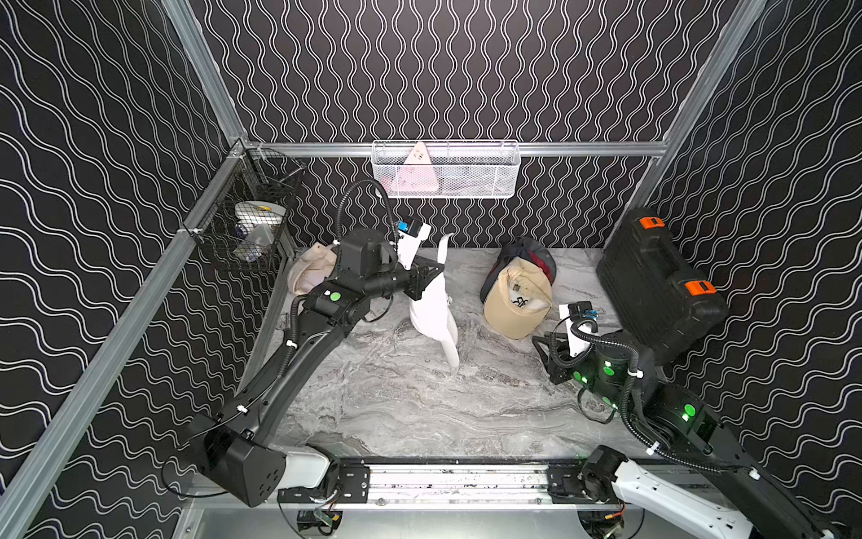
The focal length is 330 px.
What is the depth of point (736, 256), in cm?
113.8
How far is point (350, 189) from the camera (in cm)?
48.8
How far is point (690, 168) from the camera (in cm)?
88.7
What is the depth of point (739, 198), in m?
0.727
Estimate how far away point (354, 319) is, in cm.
52.2
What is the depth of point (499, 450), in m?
0.808
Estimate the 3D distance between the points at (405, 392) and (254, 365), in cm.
46.9
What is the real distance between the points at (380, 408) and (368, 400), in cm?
3.9
